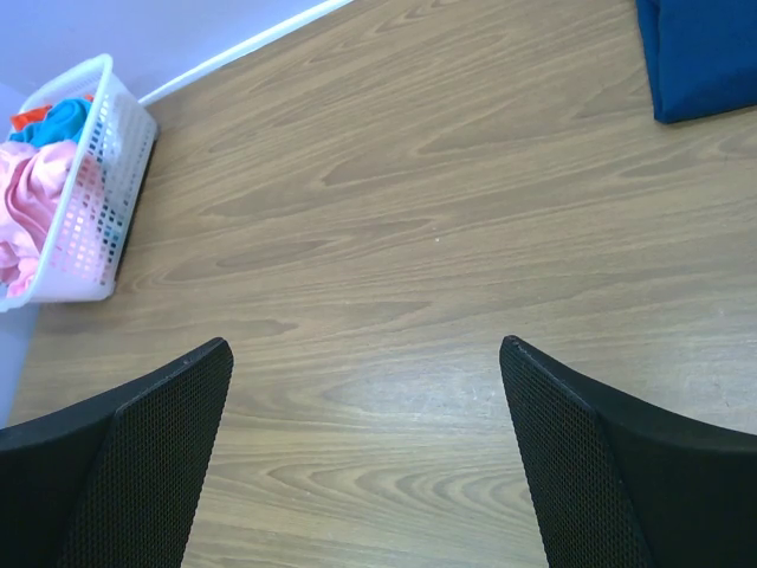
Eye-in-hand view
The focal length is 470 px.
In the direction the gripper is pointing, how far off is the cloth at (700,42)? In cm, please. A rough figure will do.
22 cm
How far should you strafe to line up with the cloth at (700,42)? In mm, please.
Right: 210 mm
